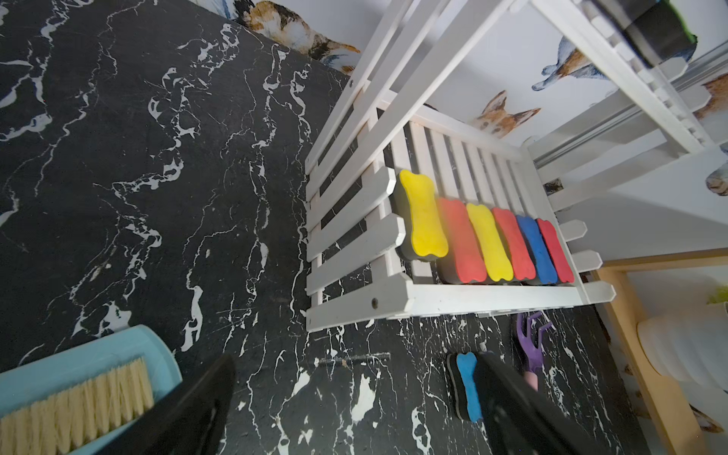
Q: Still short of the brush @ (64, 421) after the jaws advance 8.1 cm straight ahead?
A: no
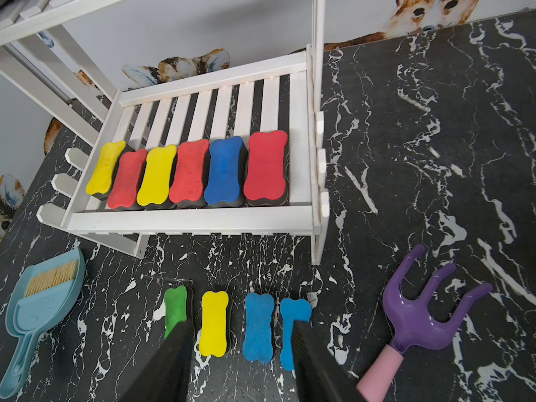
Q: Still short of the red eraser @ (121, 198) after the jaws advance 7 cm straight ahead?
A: yes
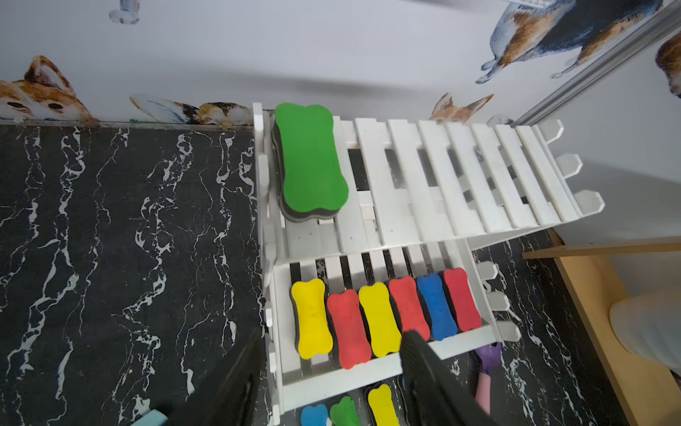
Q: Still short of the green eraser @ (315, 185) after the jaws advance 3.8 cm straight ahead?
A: yes
